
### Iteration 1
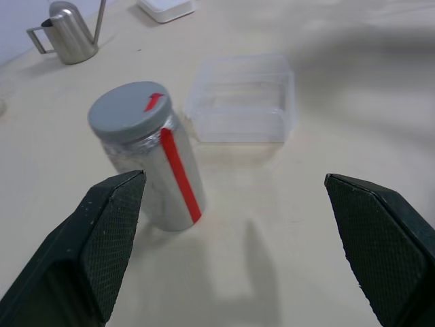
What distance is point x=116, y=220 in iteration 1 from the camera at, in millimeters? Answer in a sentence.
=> It's about 74mm away.
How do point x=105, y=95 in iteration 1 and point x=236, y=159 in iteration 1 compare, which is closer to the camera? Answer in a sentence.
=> Pretty sure it's point x=105, y=95 in iteration 1.

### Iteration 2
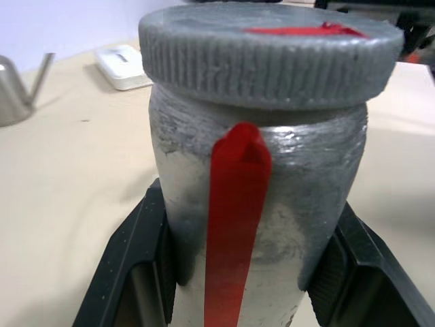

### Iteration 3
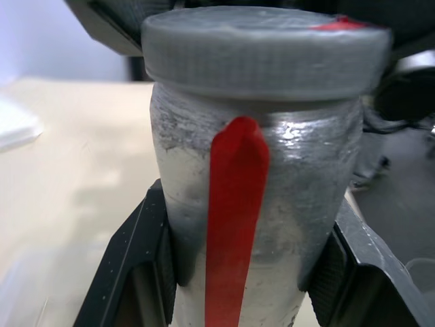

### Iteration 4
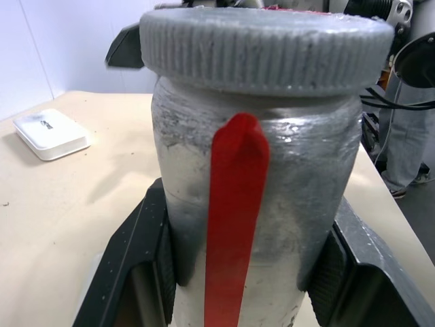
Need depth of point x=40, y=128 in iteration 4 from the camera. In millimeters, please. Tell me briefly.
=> Roughly 456mm.

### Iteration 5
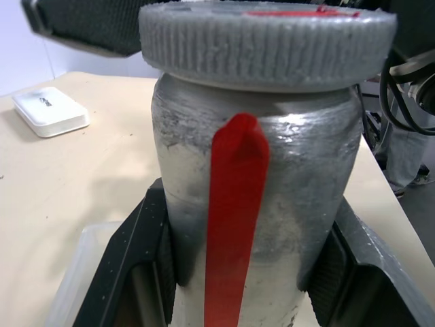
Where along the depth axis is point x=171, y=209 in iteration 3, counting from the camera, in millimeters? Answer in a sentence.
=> I'd say 62mm.
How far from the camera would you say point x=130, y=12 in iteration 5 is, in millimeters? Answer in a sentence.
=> Point x=130, y=12 in iteration 5 sits about 64mm away.

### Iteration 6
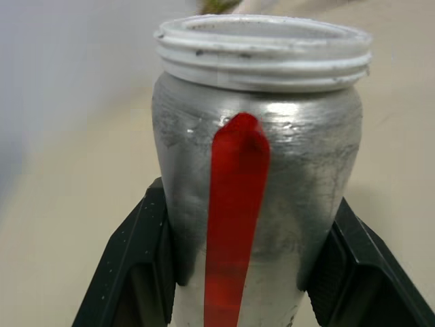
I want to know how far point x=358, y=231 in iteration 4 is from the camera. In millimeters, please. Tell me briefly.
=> Maybe 63mm.
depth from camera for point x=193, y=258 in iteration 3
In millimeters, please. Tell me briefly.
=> Looks like 64mm.
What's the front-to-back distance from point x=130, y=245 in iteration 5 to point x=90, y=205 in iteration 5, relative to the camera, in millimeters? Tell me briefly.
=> Just about 238mm.
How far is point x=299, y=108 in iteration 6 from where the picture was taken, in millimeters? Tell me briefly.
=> Depth: 54mm.
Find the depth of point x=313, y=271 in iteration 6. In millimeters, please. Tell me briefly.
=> Maybe 71mm.
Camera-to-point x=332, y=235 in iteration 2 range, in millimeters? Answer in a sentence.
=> I'd say 63mm.
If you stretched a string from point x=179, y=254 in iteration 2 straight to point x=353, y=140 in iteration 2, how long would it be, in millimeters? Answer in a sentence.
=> I'd say 48mm.
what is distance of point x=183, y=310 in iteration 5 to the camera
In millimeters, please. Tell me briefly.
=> 79mm.
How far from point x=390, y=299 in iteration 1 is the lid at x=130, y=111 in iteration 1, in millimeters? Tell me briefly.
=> Somewhere around 140mm.
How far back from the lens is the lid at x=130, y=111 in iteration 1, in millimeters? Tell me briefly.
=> About 151mm.
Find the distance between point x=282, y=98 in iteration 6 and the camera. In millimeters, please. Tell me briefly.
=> Around 54mm.
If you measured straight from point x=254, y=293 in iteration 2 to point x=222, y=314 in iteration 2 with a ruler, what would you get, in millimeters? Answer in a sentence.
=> It's about 12mm.
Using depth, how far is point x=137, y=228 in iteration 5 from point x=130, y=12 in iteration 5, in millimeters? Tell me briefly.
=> Somewhere around 52mm.
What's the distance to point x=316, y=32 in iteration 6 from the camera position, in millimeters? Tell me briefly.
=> Roughly 76mm.
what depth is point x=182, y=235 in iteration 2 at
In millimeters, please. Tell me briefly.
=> Estimated at 62mm.
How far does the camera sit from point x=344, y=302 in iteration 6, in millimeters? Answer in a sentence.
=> The depth is 62mm.
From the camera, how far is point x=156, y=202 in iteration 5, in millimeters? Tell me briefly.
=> 72mm, roughly.
